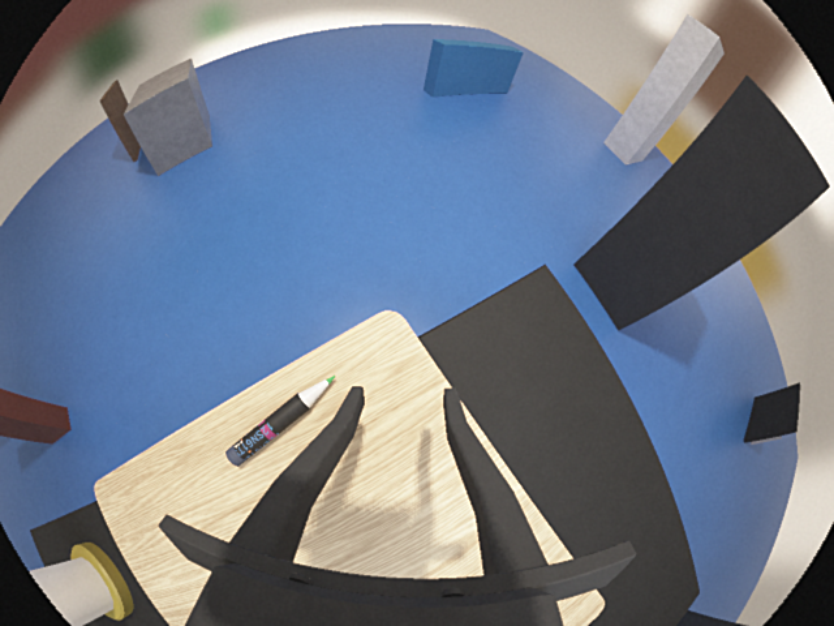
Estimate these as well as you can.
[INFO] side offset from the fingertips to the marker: Left 0.089 m
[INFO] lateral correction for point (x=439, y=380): Right
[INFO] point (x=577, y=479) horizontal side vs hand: Right
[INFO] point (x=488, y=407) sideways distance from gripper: Right 0.061 m
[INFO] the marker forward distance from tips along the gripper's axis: 0.013 m
